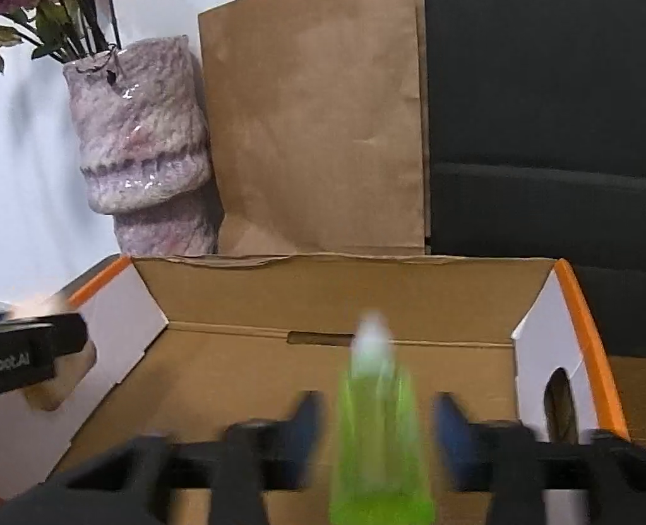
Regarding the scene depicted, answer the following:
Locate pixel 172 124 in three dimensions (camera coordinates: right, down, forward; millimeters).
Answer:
(-136, -122, 390)

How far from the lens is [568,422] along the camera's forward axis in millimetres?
185

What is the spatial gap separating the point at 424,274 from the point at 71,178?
1.779 ft

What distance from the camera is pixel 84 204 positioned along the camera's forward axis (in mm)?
612

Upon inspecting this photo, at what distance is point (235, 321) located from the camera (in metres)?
0.37

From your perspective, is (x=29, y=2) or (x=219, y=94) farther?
(x=219, y=94)

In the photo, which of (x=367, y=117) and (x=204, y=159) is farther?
(x=204, y=159)

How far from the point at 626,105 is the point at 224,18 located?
0.33m

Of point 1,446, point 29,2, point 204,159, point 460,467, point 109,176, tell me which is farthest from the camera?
point 204,159

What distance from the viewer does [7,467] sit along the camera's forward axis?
0.22 metres

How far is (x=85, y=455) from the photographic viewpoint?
10.33 inches

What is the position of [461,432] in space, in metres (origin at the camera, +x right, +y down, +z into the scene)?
(0.030, 0.038, 0.096)

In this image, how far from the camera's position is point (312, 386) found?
30.1 centimetres

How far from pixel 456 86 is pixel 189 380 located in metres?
0.27

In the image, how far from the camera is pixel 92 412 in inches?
11.75

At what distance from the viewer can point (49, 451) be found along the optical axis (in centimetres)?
25.1

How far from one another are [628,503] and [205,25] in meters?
0.45

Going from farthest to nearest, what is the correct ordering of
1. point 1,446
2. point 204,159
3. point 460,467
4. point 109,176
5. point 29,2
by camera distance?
point 204,159
point 109,176
point 29,2
point 1,446
point 460,467

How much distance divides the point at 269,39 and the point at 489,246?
0.784 ft

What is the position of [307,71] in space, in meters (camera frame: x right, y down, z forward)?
(-0.015, -0.148, 0.344)

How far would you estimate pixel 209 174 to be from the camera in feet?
1.44

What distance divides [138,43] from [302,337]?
11.08 inches

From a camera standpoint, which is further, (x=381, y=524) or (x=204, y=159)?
(x=204, y=159)
